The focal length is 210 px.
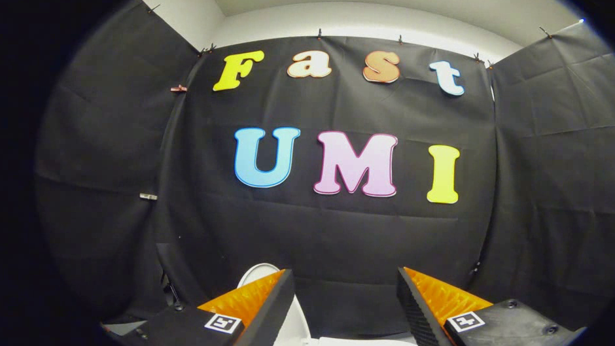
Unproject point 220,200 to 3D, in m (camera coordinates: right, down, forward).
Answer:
(-0.463, 0.158, 1.035)

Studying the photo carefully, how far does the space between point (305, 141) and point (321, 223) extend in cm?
44.4

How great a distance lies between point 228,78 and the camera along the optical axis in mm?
1127

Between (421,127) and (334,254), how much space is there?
82.1cm

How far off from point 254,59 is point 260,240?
120.4 cm

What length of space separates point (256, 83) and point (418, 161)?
0.998 meters

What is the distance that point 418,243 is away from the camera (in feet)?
2.738

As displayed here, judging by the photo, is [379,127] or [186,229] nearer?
[379,127]

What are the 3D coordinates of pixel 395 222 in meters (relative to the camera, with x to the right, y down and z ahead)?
(0.391, 0.260, 0.869)

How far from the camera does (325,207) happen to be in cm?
94.1

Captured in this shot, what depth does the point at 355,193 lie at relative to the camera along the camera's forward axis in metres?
0.923

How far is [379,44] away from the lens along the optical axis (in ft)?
3.339

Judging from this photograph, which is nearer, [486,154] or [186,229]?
[486,154]

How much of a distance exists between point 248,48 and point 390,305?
6.492 feet

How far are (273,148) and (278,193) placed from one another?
251mm

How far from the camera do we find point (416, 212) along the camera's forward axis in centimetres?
85.4

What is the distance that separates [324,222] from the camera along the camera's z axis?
934 millimetres

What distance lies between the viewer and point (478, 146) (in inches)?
32.28

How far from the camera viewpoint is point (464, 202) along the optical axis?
806 millimetres

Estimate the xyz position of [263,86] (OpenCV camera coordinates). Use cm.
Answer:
(-26.7, -55.7, 108.1)
